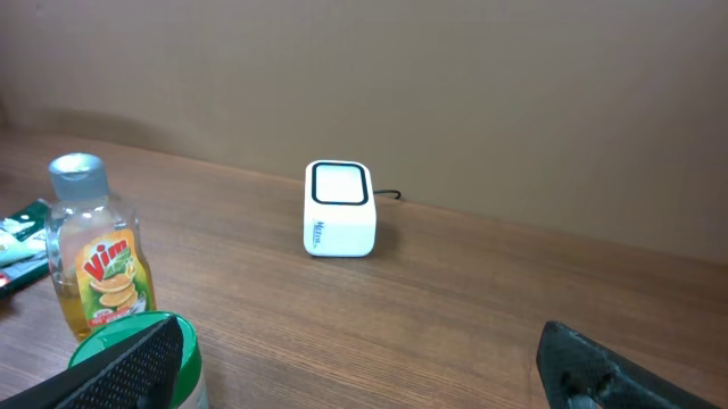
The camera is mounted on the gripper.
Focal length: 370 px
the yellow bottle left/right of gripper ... left
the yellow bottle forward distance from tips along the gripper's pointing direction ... 6.0 inches
